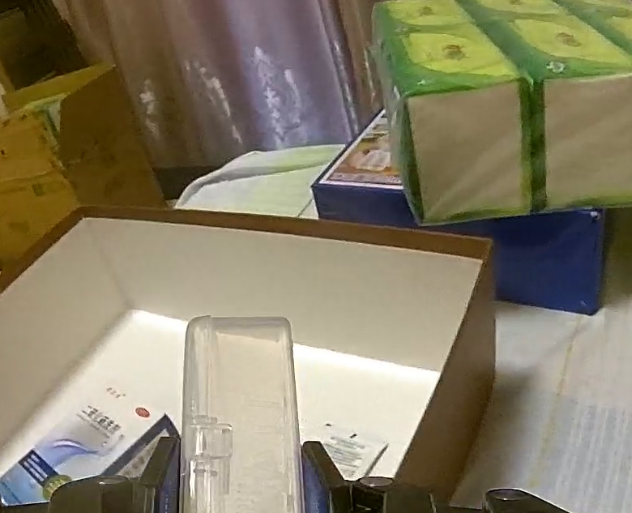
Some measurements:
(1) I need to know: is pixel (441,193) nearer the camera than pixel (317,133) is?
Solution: yes
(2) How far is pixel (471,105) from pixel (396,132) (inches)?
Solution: It's about 2.2 in.
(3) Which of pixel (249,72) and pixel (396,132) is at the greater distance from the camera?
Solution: Pixel (249,72) is farther.
